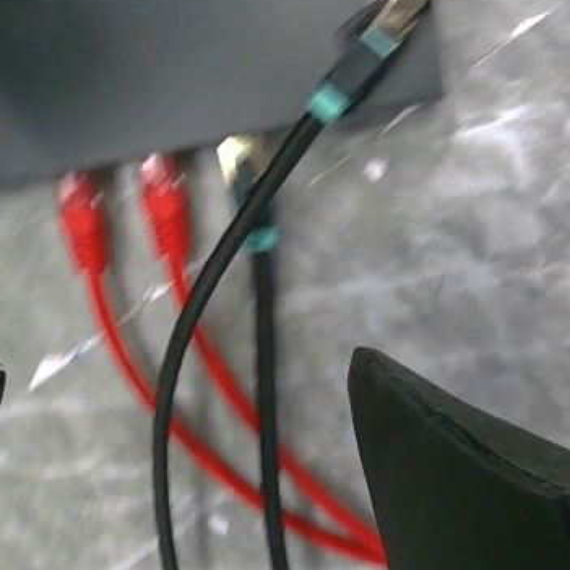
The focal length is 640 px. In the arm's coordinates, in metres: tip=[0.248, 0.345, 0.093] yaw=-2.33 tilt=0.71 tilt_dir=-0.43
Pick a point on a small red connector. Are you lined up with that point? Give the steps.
Small red connector: pixel (82, 218)
Going straight down, the gripper lands at: (239, 295)
Error right in the image ≈ -0.050 m
Error up in the image ≈ 0.027 m
Image right, in the arm's axes = (cos(yaw), sin(yaw)) = (cos(-2.33), sin(-2.33)) = (-0.688, -0.725)
Image up, in the arm's axes = (-sin(yaw), cos(yaw)) = (0.725, -0.688)
Move = error right * image right + error up * image up = -0.050 * (-0.688, -0.725) + 0.027 * (0.725, -0.688) = (0.054, 0.018) m
New position = tip + move = (0.248, 0.345) + (0.054, 0.018) = (0.302, 0.363) m
Distance to move = sqrt(0.054^2 + 0.018^2) = 0.057 m
Lined up (within 0.02 m)? 0.057 >= 0.02, so no
